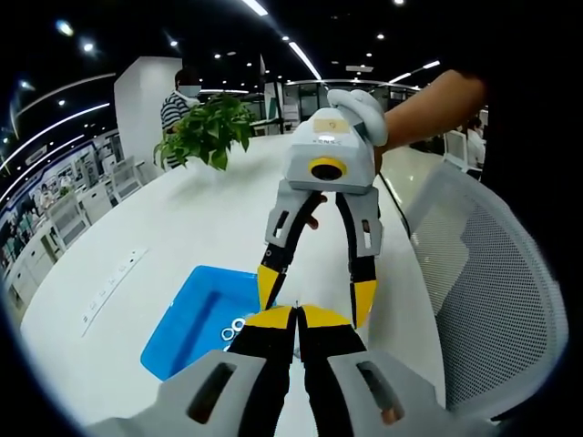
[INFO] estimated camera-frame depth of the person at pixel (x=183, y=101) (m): 1.131
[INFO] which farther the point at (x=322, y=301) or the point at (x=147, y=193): point at (x=147, y=193)
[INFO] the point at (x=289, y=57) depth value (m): 3.600
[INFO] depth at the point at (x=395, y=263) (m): 0.289
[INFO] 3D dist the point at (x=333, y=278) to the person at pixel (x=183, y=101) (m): 1.645
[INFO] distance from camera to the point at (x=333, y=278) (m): 0.280
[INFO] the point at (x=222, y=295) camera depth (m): 0.257
